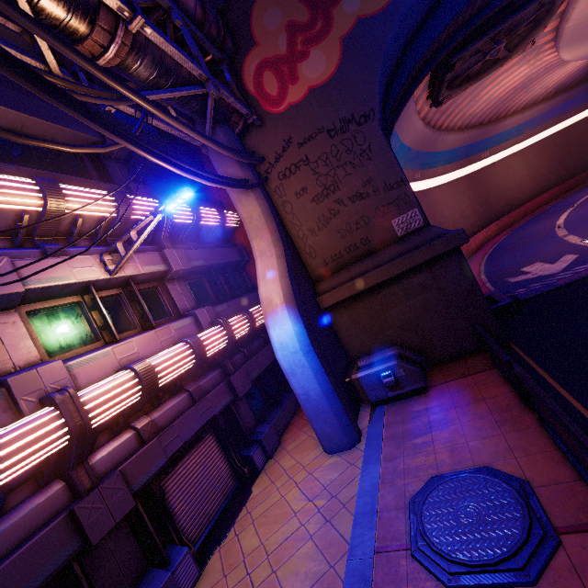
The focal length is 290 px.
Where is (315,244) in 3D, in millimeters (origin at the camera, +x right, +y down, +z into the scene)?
(836, -1903, 11383)

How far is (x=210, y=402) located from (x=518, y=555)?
7215 millimetres

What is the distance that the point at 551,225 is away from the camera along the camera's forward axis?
23953mm

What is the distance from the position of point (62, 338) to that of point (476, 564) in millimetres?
8648

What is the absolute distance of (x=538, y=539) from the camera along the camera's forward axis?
13.0ft

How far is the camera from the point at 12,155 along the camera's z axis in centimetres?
754

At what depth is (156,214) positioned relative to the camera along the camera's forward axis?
679cm

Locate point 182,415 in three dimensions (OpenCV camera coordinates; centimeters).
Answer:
(-291, 317, 766)

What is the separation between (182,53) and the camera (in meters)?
6.98

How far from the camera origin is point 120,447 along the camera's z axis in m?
6.36

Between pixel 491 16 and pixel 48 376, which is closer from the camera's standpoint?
pixel 48 376

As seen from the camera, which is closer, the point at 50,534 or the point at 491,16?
the point at 50,534

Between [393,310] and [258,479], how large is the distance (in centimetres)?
699

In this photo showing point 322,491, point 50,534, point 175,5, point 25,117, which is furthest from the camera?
point 175,5

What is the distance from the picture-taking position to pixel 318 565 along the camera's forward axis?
5.25 meters

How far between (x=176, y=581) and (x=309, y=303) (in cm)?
747

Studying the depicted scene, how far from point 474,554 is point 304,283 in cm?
796

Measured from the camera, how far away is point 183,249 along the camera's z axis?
11.1m

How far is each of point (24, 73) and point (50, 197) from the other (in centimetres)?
326

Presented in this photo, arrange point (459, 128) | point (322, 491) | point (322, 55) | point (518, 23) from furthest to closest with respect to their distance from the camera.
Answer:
point (459, 128) > point (518, 23) > point (322, 55) > point (322, 491)

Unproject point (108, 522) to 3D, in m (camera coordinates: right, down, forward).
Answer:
(-3.33, 4.10, 5.29)

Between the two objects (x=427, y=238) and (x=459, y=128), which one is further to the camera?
(x=459, y=128)

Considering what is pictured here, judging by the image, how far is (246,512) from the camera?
302 inches
